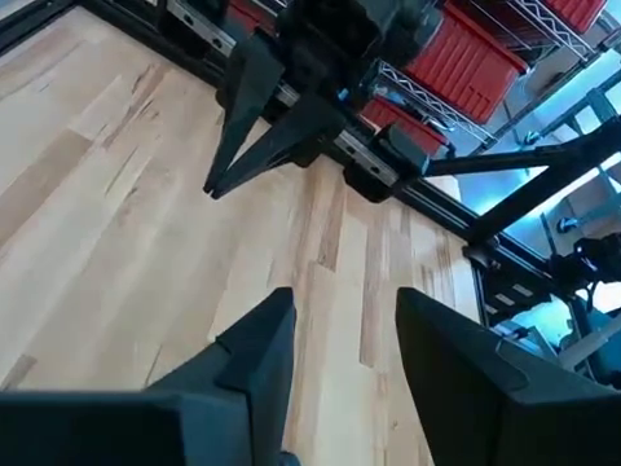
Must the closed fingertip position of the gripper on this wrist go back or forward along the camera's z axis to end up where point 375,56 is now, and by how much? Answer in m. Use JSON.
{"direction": "forward", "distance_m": 0.163}

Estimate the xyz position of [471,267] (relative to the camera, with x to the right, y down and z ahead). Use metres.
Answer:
(0.275, 0.059, 0.714)

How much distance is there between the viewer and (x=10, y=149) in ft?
1.279

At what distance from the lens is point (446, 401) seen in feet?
0.252

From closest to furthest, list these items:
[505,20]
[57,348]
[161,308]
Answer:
[57,348], [161,308], [505,20]

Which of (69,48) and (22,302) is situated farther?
(69,48)

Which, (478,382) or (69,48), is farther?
(69,48)

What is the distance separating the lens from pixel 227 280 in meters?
0.442

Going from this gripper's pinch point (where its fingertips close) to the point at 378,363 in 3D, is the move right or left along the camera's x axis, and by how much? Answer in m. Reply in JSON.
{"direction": "right", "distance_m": 0.069}

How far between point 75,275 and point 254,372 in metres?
0.357

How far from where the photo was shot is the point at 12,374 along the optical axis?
0.985 feet

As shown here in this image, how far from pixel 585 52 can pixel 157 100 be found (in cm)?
104.2

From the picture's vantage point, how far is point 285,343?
8.5 centimetres

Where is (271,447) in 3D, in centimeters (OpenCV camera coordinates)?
(-0.7, 3.9, 7.6)

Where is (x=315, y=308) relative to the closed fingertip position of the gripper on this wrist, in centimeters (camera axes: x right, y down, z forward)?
(-0.5, 6.7, 37.4)

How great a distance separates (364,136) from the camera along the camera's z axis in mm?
280

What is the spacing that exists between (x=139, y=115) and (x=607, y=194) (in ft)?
10.521

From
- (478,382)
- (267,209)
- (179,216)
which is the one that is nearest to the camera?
(478,382)

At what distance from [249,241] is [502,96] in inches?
41.34

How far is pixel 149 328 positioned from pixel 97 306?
0.155ft

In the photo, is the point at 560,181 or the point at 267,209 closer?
the point at 267,209

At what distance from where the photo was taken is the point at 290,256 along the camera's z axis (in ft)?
1.666

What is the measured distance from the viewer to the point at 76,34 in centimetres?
52.0

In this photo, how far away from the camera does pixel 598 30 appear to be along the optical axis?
1027 millimetres

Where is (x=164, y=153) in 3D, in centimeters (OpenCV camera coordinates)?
(-17.0, -9.3, 49.0)

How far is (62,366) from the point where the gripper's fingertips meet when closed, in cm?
30.3

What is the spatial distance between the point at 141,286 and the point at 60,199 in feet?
0.366
